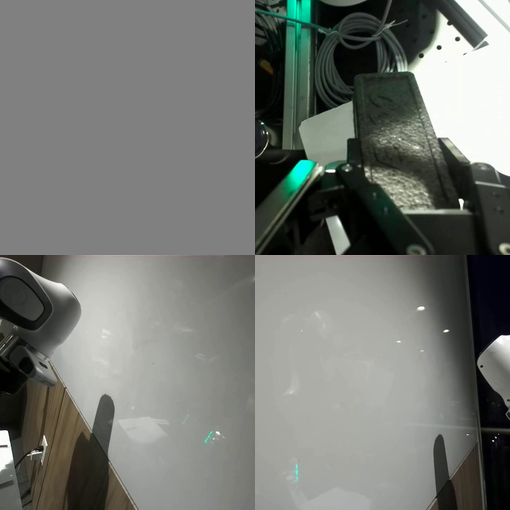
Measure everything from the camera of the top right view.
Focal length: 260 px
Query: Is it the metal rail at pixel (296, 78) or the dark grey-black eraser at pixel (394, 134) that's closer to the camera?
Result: dark grey-black eraser
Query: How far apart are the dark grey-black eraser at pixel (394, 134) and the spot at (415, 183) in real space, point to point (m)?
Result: 0.035
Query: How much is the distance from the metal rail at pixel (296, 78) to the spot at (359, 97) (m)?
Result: 0.222
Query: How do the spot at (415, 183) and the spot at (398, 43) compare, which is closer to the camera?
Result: spot at (415, 183)
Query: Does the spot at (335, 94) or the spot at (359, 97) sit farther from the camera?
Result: spot at (335, 94)
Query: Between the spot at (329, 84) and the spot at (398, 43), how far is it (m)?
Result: 0.112
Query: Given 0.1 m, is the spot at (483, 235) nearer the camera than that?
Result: Yes.
